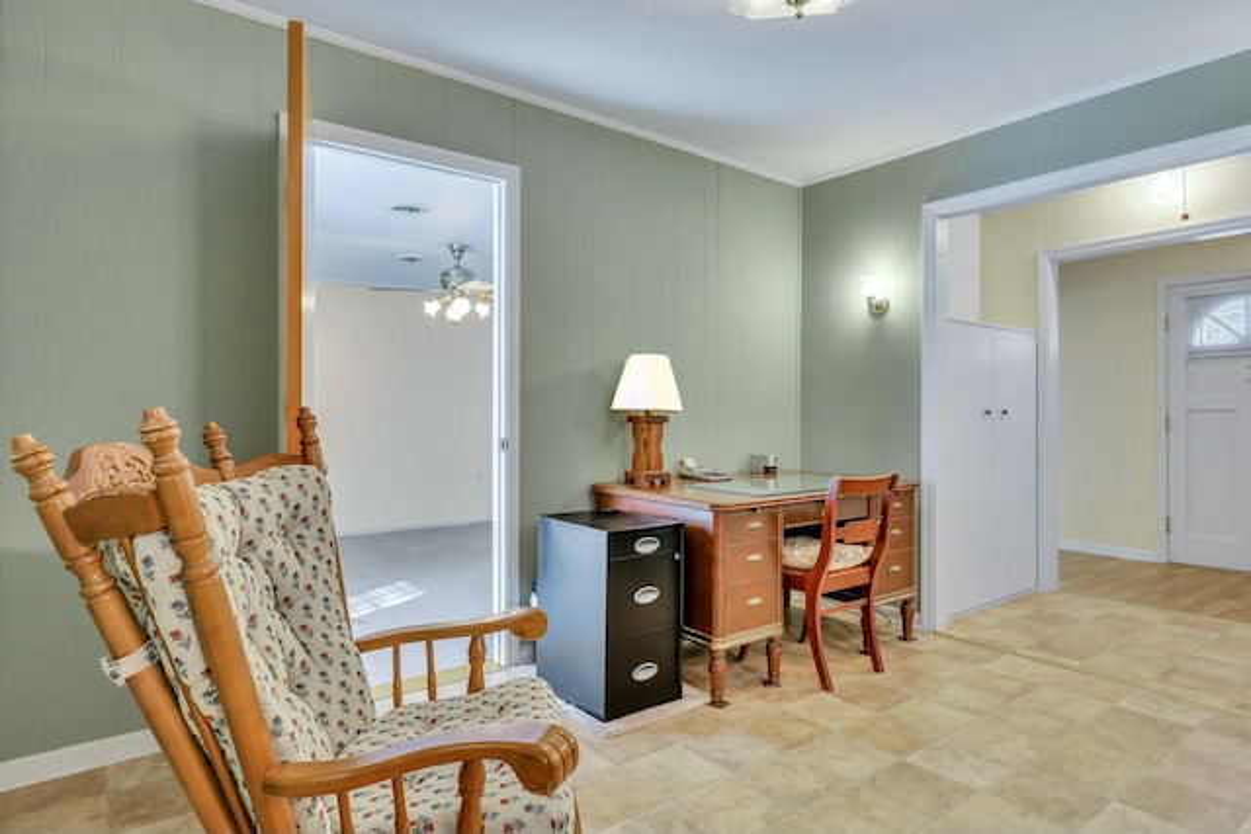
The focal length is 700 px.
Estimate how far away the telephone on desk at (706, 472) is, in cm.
369.3
